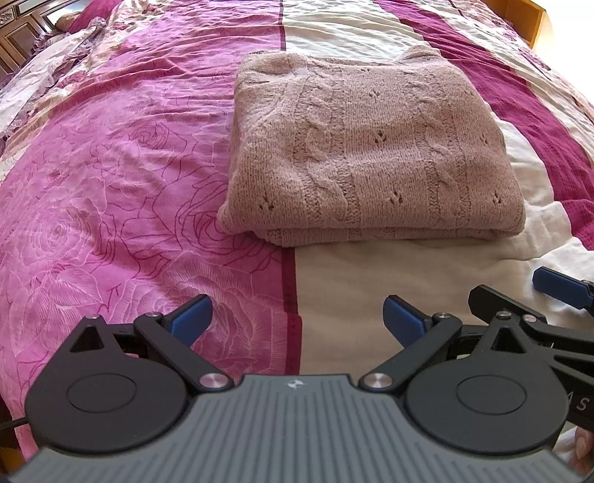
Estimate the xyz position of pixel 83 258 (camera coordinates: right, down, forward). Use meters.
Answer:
(-0.160, 0.019, 0.162)

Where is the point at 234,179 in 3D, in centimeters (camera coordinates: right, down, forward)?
(-3.6, -3.1, 15.3)

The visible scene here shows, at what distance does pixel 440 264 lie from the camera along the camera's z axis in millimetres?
175

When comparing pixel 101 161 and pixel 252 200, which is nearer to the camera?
pixel 252 200

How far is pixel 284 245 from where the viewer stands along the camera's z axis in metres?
0.18

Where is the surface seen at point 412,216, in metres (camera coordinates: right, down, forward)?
(0.069, -0.010, 0.157)

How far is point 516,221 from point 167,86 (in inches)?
16.63

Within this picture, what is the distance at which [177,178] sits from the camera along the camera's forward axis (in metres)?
0.21

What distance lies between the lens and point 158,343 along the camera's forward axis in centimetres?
7.0

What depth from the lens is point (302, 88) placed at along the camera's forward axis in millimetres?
197

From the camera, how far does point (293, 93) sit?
0.19m

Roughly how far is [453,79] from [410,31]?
0.38 metres

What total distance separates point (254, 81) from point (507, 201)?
21.4cm

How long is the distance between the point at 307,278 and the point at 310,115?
0.360ft

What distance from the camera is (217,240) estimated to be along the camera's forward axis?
18.8cm

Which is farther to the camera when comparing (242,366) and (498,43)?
(498,43)

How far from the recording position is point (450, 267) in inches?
6.83

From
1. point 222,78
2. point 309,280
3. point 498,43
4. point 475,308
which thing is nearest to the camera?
point 475,308

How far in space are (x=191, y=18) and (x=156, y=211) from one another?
2.269 feet

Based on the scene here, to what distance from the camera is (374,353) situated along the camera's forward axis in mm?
149

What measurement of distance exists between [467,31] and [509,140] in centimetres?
57.7

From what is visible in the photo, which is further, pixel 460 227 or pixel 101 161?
pixel 101 161

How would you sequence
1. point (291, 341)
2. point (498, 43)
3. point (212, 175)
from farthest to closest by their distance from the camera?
point (498, 43)
point (212, 175)
point (291, 341)
